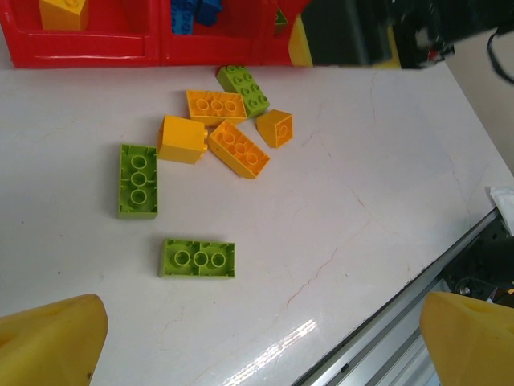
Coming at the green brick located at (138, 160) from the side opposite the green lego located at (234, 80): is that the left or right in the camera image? left
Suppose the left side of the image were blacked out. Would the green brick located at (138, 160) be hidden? yes
